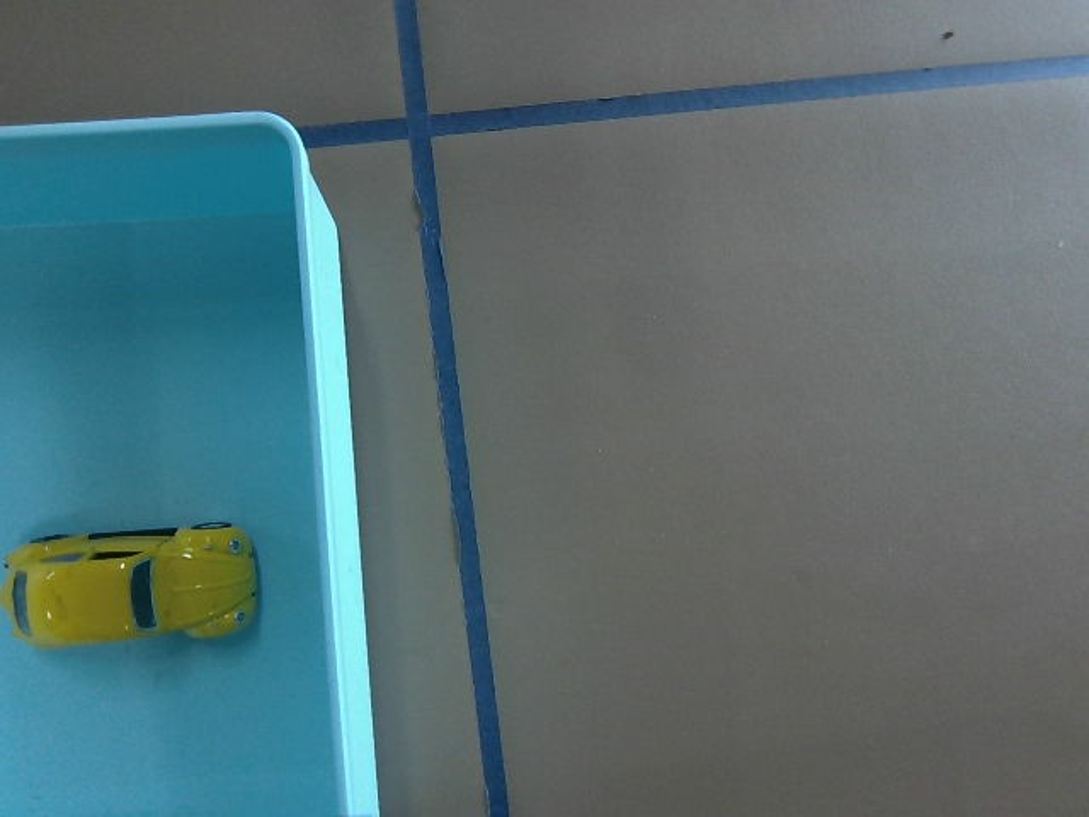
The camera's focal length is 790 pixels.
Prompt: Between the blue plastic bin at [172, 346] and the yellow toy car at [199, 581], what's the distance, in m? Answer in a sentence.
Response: Going straight from the blue plastic bin at [172, 346] to the yellow toy car at [199, 581] covers 0.108 m.

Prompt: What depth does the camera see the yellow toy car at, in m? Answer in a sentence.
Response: From the lens, the yellow toy car is about 0.343 m away.

